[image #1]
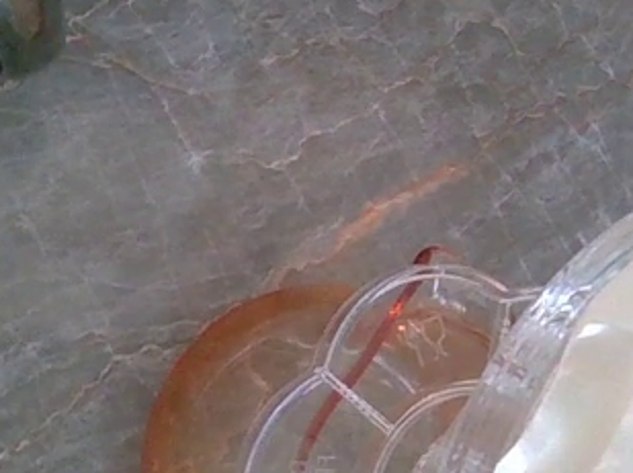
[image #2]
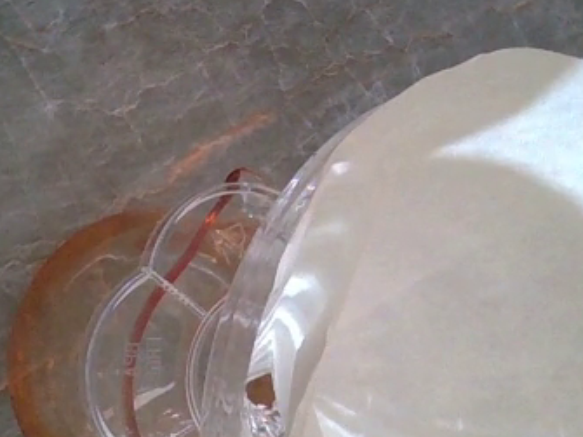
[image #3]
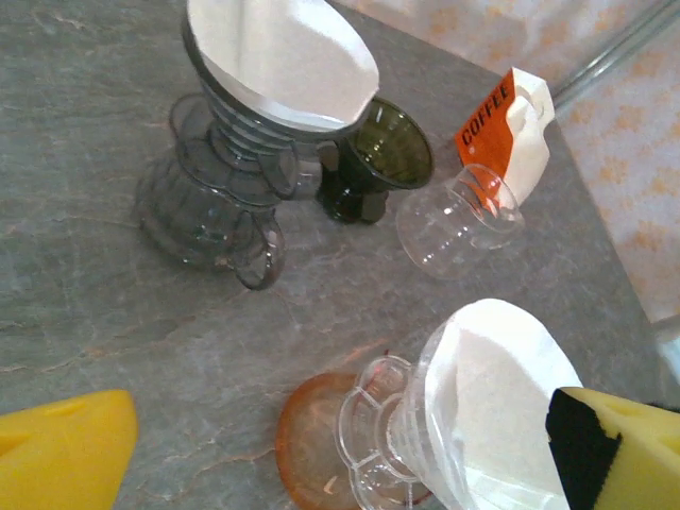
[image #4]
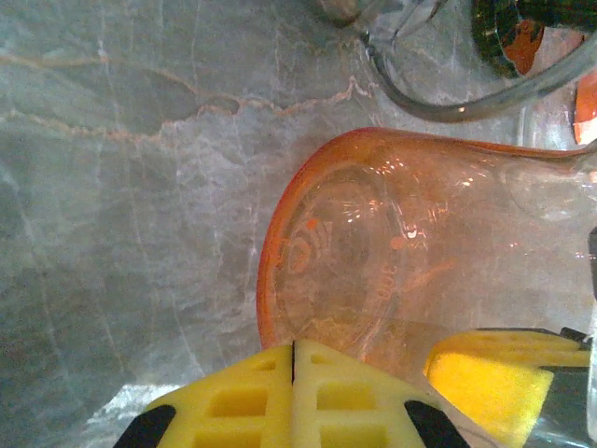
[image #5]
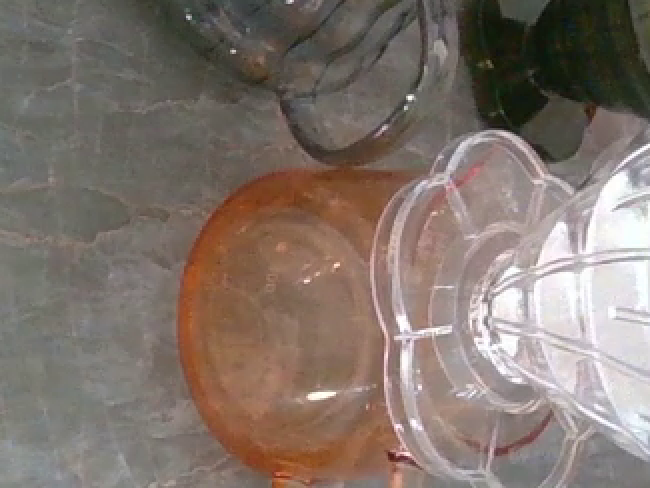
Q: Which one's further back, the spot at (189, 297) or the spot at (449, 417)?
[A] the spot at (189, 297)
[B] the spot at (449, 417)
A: [A]
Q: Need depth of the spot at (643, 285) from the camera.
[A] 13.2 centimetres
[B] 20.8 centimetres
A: [A]
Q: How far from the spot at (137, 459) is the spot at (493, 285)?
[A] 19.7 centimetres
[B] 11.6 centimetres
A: [B]
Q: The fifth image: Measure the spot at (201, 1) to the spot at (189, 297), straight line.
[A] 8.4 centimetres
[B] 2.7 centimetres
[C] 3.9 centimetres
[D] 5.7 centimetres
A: [A]
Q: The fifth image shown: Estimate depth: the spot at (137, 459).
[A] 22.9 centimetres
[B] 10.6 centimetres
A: [A]
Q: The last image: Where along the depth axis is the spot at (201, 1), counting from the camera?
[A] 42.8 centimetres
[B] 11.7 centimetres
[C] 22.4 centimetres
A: [C]
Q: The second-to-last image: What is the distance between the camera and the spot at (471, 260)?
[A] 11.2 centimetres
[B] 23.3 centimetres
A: [B]
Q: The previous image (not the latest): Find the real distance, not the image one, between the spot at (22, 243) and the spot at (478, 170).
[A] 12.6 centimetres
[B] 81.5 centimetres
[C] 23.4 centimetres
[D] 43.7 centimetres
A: [C]
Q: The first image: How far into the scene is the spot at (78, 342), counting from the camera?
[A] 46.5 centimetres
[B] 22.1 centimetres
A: [B]
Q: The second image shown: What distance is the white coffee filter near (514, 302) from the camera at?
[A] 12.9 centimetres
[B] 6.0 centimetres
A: [A]
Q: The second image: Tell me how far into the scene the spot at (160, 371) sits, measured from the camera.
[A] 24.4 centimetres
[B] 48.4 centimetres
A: [A]
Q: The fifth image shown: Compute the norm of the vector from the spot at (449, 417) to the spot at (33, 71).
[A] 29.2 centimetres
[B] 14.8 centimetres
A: [B]
